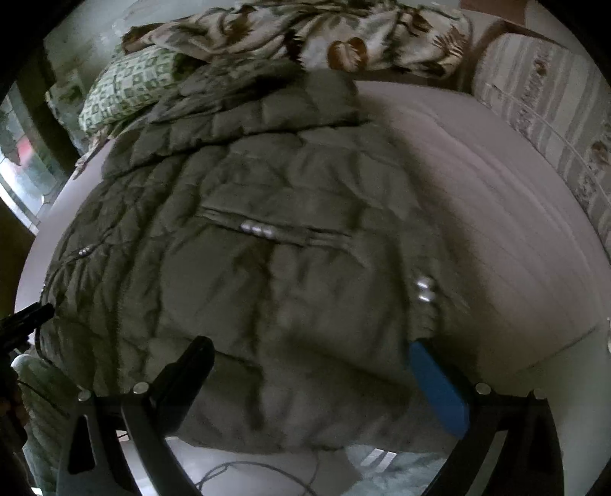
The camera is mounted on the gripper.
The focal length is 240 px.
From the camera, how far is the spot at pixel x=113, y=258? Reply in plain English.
Roughly 192 mm.
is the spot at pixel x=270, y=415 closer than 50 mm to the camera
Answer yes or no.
No
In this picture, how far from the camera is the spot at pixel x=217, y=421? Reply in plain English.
Estimated at 118 mm.
